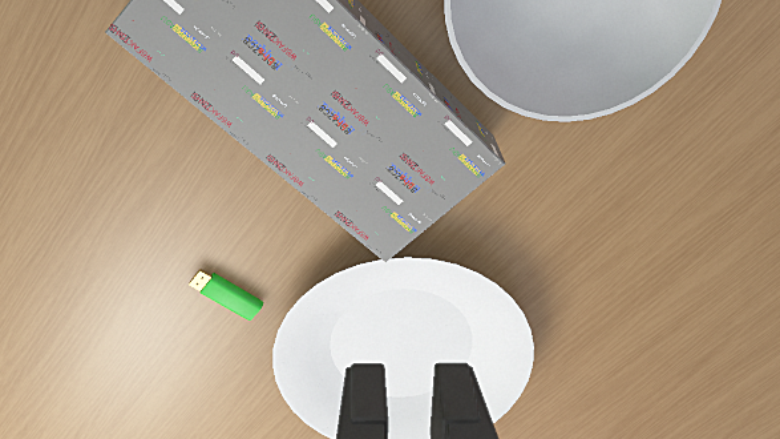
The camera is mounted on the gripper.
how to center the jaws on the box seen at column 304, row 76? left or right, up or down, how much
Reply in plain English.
3.5 cm to the left and 0.1 cm up in the tool frame.
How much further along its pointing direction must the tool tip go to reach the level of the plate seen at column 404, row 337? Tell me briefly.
The plate seen at column 404, row 337 is 26.0 cm ahead.
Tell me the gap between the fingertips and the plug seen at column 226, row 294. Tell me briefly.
roughly 31.6 cm
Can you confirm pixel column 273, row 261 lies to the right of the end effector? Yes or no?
No.
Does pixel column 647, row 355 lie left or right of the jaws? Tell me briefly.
Right, no doubt.
